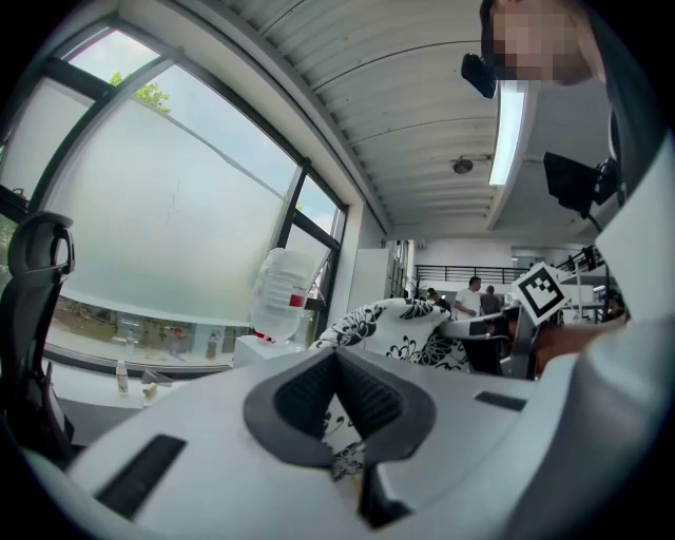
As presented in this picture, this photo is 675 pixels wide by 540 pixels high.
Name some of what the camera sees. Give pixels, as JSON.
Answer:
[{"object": "printed fabric", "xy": [392, 329]}]

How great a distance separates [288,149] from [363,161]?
0.938m

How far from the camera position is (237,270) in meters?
1.104

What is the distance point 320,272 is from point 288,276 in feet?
4.264

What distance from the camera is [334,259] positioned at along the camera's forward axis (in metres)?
2.067

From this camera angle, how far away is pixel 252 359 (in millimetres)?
604

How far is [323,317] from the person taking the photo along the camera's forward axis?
6.309 ft

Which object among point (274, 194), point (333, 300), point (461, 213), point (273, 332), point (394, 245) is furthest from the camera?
point (394, 245)

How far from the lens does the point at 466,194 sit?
175.9cm

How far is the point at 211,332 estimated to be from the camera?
3.278 ft

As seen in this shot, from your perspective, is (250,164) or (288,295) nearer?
(288,295)

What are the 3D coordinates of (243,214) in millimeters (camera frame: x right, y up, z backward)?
(-723, 442, -1098)

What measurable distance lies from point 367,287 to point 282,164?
1578 millimetres

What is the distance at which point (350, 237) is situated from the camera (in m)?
2.086

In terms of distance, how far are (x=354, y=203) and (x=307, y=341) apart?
6.571 ft

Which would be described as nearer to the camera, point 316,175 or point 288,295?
point 288,295

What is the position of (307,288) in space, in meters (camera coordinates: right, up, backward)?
(-0.151, -0.092, -0.830)

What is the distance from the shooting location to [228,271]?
3.418ft
